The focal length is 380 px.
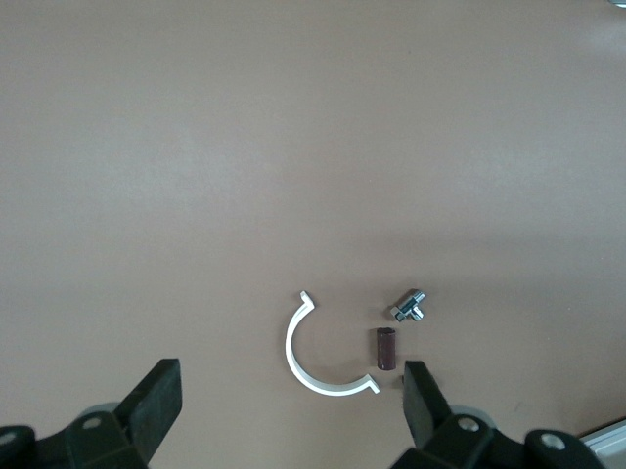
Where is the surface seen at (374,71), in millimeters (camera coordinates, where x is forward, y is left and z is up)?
(573, -88, 253)

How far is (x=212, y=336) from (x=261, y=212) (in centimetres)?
21.5

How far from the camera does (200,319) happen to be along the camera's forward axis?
604 mm

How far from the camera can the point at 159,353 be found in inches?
23.91

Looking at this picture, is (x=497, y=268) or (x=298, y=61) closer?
(x=298, y=61)

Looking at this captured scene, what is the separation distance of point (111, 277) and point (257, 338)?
251mm

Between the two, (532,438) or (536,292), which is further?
(536,292)

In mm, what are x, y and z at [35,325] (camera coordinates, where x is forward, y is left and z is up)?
(598, 447, -139)

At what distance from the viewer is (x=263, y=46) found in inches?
22.26

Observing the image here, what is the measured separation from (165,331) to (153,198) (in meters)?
0.21

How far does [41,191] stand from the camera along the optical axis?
1.897ft

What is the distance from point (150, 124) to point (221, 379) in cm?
41.7

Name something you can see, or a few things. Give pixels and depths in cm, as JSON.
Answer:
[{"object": "clip", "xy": [296, 367], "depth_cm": 60.0}]

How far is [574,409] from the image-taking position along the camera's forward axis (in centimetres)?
63.4

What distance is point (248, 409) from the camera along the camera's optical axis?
620 mm

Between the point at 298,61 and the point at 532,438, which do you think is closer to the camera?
the point at 532,438

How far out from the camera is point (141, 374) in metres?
0.61

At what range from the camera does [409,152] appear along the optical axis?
58.6 cm
